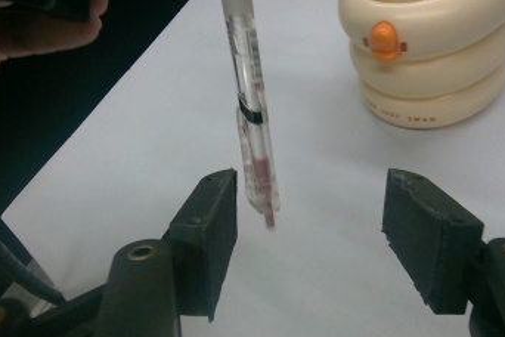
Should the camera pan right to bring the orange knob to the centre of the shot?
Yes
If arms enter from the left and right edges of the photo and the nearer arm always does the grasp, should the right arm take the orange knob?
Yes
